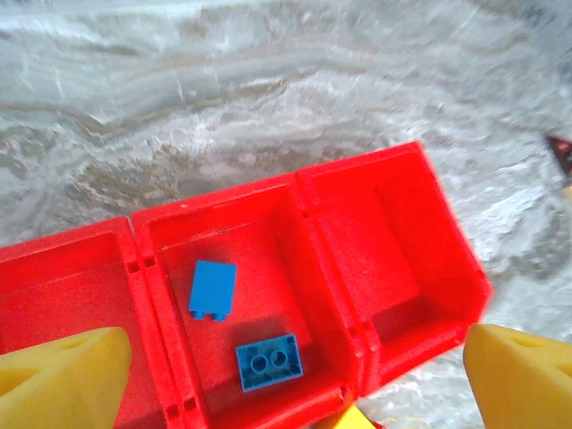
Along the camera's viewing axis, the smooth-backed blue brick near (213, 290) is 0.266m out.
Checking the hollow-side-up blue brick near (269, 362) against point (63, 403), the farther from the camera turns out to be the hollow-side-up blue brick near (269, 362).
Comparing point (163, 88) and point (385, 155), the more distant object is point (163, 88).
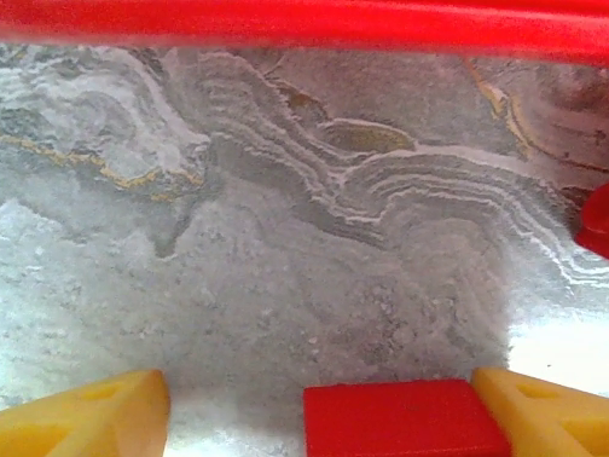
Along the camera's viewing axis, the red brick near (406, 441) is 0.075m out.
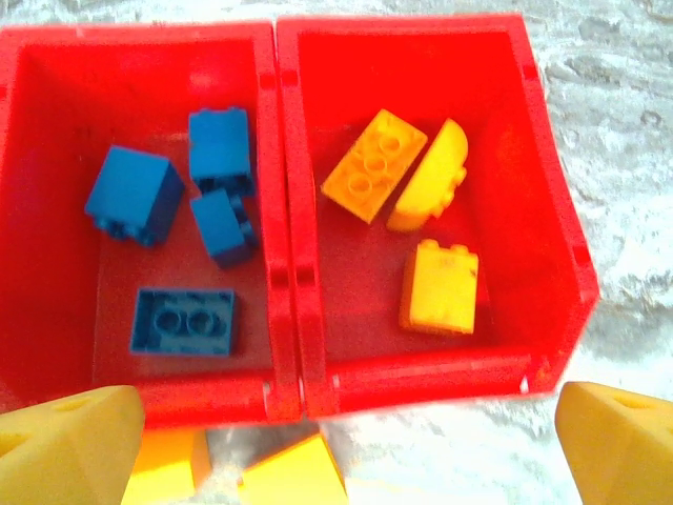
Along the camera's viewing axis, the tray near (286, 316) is 0.151m out.
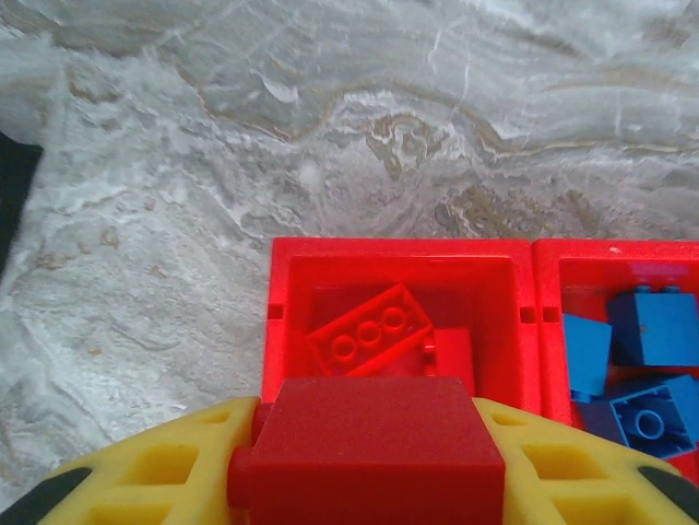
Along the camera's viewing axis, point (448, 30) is 0.313m out.
